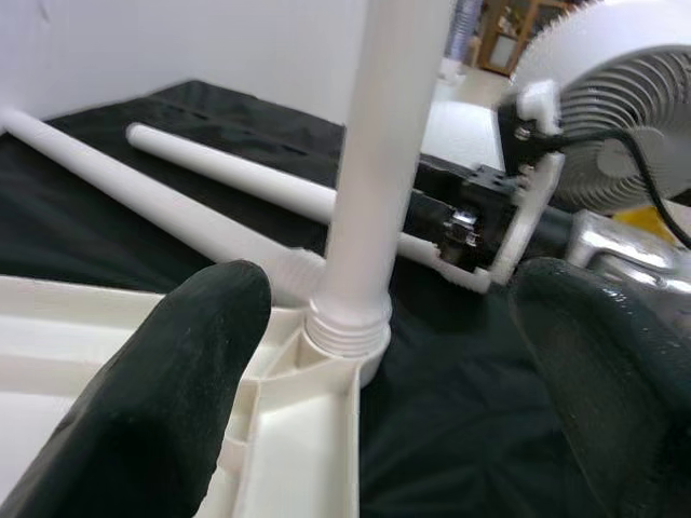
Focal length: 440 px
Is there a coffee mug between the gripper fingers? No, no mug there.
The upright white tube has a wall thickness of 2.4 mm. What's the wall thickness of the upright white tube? The upright white tube's wall is 2.4 mm thick.
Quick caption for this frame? A close-up from a gripper with two dark fingers shows a white plastic piece with an upright tube, with more white tubes lying on a black cloth behind it.
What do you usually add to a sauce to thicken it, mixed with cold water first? Cornstarch
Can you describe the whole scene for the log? Two dark gripper fingers frame a white plastic part with a white tube standing up from its corner. More white tubes lie on a black covering, next to a white wall. On the right there's some metal and black hardware with a cable, plus a round white thing with a ribbed grille.
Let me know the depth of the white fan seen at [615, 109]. 43.1 centimetres.
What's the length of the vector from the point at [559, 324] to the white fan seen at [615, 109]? 44.6 centimetres.
